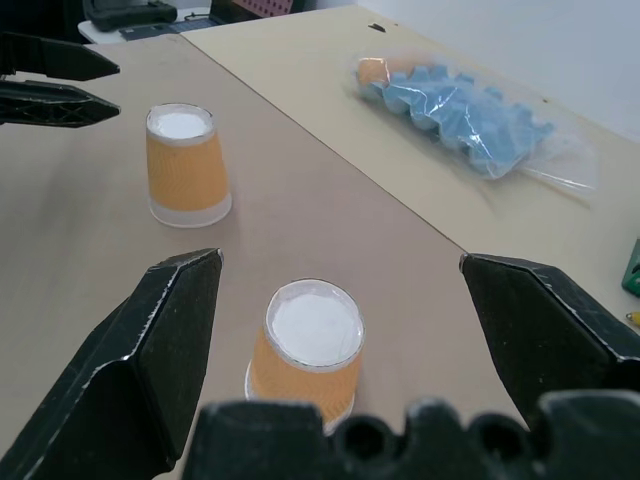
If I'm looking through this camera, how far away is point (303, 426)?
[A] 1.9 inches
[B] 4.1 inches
A
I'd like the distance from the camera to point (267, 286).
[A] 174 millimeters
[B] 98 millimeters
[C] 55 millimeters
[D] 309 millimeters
D
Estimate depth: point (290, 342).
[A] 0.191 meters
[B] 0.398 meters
A
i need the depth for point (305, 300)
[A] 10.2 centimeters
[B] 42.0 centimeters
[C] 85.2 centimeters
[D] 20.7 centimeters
D
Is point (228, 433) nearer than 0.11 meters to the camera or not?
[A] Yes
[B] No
A
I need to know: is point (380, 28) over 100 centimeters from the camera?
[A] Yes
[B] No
B
